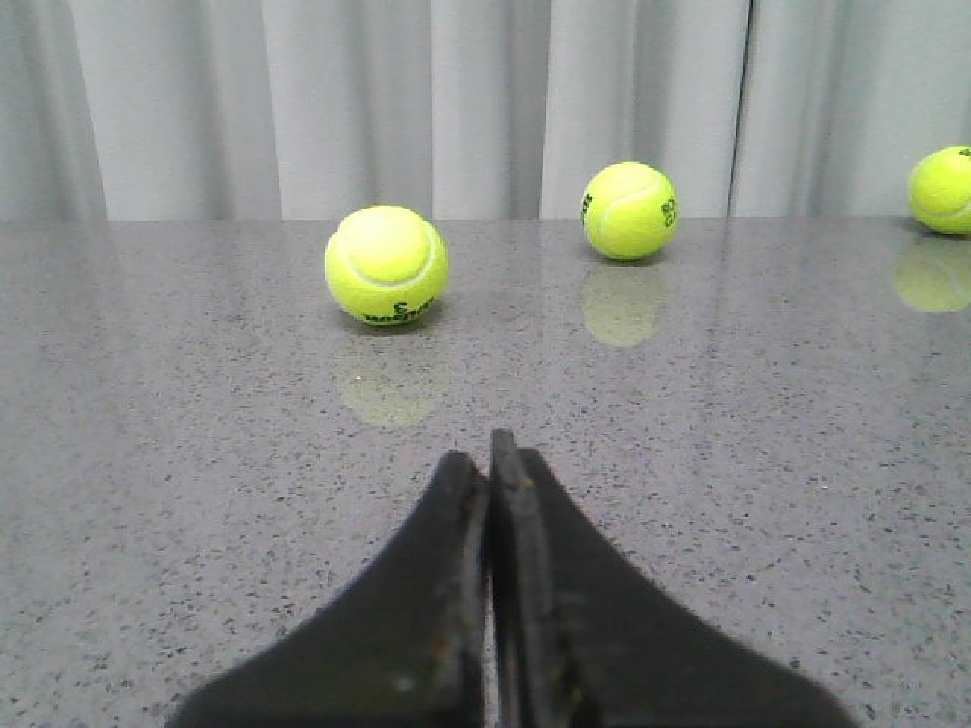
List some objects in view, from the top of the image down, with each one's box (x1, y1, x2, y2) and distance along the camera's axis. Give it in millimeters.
yellow tennis ball: [581, 161, 678, 261], 507 mm
yellow tennis ball: [323, 206, 448, 326], 400 mm

